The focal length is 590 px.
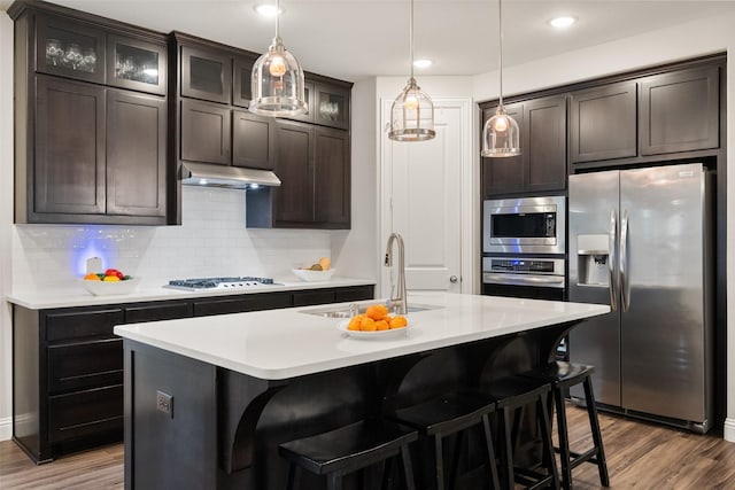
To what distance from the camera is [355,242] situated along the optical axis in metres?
5.39

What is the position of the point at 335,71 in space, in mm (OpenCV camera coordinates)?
(-271, -1489, 5043)

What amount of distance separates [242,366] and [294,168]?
3449mm

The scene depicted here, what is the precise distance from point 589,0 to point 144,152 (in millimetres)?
3047

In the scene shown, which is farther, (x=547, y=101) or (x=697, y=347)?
(x=547, y=101)

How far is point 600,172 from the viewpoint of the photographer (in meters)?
4.29

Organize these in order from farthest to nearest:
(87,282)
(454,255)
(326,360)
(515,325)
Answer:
(454,255) > (87,282) > (515,325) > (326,360)

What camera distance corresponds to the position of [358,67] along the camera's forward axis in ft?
16.1

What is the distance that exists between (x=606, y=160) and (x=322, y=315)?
2.65m

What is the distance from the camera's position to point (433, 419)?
7.30 ft

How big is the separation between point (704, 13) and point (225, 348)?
3.70 m

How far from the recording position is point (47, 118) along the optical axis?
3.60 m

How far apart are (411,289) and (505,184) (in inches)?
47.6

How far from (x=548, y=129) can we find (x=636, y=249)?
48.8 inches

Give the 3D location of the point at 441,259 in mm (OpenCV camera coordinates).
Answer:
(643, 130, 5102)

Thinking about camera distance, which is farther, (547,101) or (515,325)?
(547,101)

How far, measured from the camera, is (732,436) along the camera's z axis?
367 cm

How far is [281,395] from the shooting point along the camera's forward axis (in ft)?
6.71

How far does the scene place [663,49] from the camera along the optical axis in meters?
4.03

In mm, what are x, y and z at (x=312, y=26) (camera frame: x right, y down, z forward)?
(-373, -1492, 4016)

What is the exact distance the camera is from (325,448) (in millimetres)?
1912

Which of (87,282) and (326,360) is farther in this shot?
(87,282)

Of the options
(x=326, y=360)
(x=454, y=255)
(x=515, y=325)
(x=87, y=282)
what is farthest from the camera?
(x=454, y=255)
